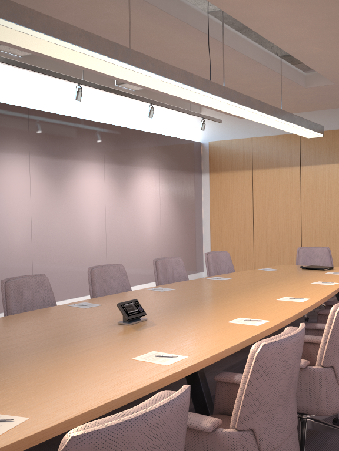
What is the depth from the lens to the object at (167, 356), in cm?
262.0
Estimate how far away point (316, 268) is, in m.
6.438
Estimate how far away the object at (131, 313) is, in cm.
348.4
